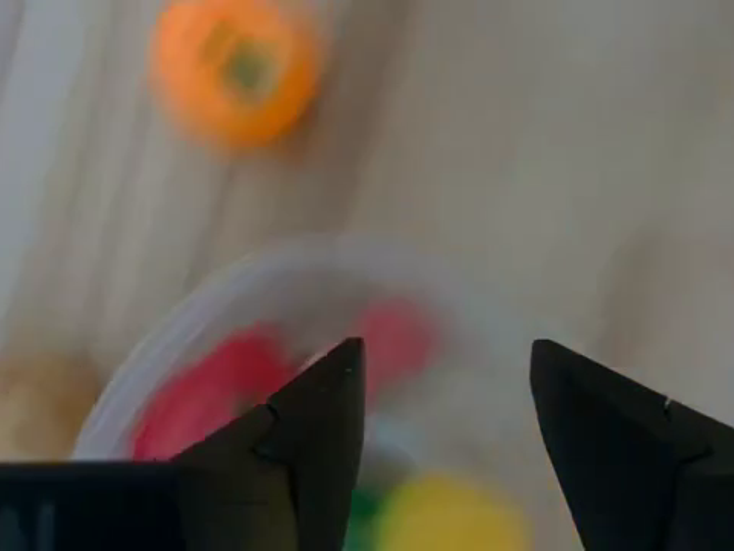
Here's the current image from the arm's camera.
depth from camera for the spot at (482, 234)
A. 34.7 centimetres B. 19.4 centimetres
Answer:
B.
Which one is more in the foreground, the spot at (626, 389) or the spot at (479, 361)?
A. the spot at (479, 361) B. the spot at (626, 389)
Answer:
B.
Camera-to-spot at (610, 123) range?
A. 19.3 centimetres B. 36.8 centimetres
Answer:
A.
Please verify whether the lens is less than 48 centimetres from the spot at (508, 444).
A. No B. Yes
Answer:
B.
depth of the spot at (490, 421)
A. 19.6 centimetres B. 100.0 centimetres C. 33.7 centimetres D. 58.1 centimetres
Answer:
A.
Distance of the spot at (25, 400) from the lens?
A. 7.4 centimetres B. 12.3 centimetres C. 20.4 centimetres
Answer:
C.
